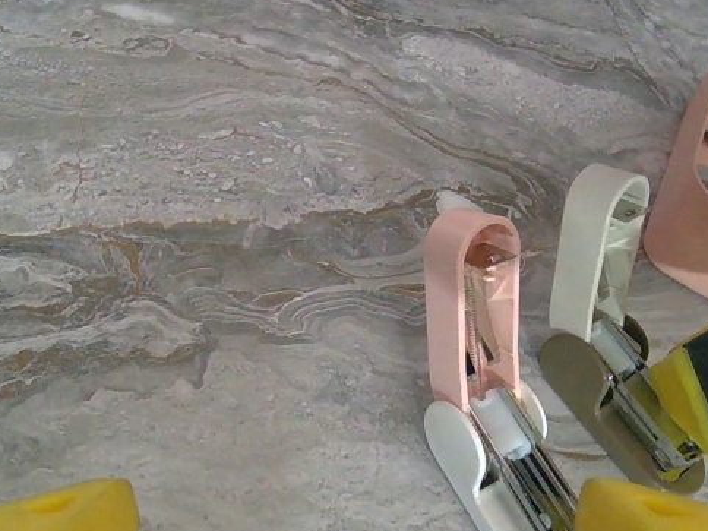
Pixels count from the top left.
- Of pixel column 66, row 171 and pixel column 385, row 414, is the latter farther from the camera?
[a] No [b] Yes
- a
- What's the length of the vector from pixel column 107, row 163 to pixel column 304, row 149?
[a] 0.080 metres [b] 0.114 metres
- a
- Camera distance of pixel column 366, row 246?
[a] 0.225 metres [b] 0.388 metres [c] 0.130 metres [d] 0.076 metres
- a
